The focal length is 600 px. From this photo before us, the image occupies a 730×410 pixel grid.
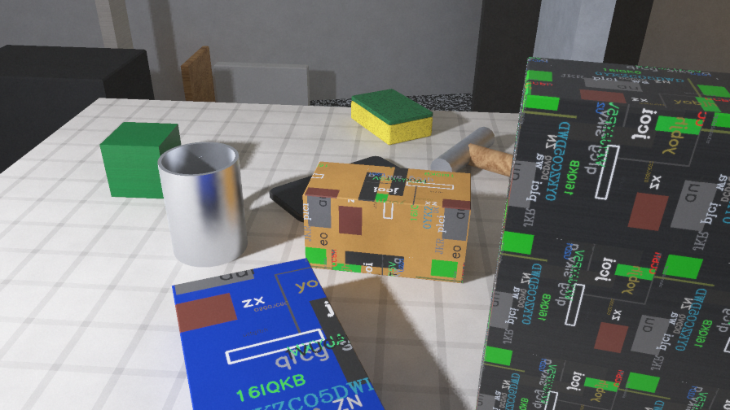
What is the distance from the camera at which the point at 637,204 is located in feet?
0.867

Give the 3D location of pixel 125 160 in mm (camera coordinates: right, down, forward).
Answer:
(-238, -44, 594)

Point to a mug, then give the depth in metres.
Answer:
[204, 202], 0.483 metres

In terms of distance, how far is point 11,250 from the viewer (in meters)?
0.531

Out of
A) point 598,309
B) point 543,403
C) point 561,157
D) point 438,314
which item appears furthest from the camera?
point 438,314

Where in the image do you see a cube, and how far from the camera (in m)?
(137,158), 0.592 m

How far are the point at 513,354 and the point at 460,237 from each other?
0.163 m

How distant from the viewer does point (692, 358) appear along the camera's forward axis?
29.6 centimetres

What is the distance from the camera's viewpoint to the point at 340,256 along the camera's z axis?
0.503 metres

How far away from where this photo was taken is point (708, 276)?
272mm

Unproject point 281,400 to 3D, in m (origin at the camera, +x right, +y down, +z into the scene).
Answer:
(-0.047, 0.111, 0.339)

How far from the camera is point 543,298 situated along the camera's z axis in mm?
300

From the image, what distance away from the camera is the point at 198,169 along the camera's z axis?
1.751ft

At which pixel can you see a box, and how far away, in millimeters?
(388, 220), 478 millimeters

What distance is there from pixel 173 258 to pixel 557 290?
1.144 ft

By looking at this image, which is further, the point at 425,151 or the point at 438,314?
the point at 425,151

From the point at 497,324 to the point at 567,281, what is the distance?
0.045 meters

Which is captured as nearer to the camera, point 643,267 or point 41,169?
point 643,267

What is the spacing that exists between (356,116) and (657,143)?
0.567 m

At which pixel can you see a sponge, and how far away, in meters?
[391, 116], 0.731 meters

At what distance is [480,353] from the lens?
0.428 meters
